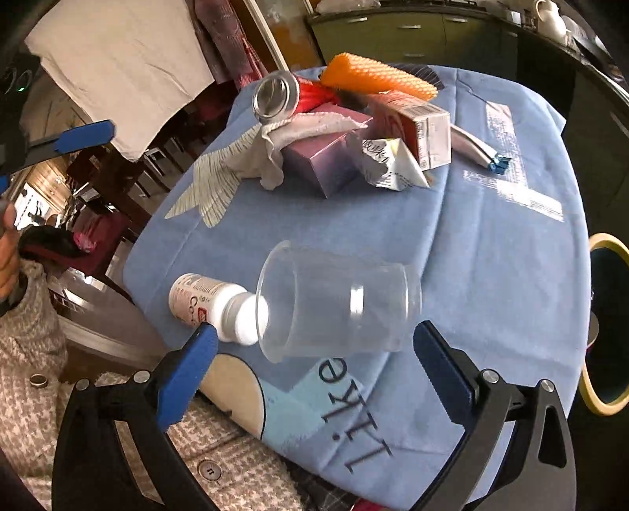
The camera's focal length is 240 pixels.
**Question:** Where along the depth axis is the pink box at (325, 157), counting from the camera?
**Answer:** roughly 20 centimeters

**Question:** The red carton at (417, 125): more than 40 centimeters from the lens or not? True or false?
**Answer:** false

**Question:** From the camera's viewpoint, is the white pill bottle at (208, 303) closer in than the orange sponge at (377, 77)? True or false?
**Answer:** true

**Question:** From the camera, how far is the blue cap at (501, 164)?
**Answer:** roughly 18 centimeters

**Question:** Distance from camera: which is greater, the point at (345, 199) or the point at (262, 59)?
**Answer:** the point at (262, 59)

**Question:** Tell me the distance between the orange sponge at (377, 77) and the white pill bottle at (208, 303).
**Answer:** roughly 27 centimeters

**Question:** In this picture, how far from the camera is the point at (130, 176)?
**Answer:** roughly 154 centimeters

